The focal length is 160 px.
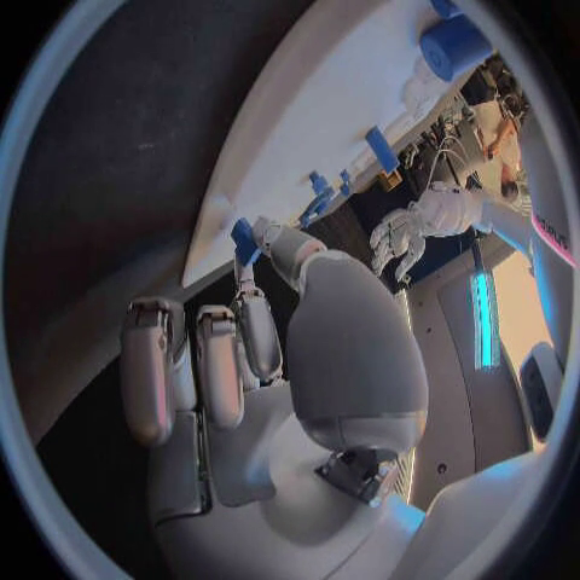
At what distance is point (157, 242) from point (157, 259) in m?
0.017

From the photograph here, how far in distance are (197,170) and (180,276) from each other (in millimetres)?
102

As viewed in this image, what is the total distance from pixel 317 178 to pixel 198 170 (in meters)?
0.092

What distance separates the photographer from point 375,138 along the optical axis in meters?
0.110

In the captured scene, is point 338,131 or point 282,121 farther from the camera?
point 338,131

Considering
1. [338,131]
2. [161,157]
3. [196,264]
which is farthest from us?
[196,264]

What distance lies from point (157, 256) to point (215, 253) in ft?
0.218

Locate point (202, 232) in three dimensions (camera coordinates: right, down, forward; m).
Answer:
(-0.058, -0.032, 0.103)

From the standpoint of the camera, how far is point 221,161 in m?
0.067

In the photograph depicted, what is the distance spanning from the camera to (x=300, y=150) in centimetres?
8.3

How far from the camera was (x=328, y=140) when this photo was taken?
0.091 m

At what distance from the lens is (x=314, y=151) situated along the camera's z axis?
0.312 feet

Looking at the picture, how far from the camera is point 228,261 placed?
0.698ft

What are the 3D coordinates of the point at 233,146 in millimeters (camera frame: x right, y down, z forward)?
(-23, -53, 62)

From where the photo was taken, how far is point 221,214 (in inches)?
4.09

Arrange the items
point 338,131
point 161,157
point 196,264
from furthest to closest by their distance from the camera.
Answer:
point 196,264
point 338,131
point 161,157

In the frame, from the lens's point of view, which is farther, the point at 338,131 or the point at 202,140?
the point at 338,131

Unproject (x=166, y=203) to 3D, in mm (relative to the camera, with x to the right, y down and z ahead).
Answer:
(-60, -35, 65)

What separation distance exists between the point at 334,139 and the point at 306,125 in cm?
4.4

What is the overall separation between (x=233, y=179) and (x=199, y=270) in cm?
10.4

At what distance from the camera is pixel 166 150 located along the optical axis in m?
0.044

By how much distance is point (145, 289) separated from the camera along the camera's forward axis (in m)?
0.104

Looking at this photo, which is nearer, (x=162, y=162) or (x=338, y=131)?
(x=162, y=162)
